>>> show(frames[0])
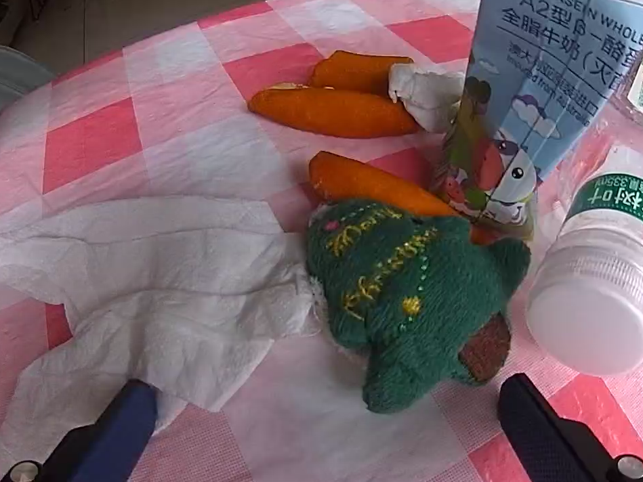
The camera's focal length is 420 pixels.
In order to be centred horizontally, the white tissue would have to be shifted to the left.
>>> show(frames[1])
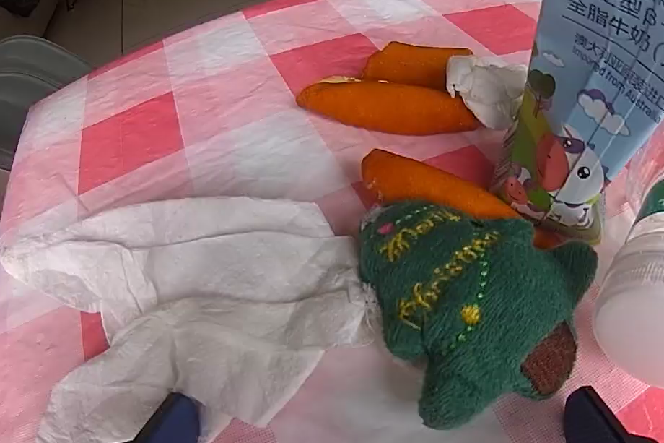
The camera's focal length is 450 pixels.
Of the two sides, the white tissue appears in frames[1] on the left.
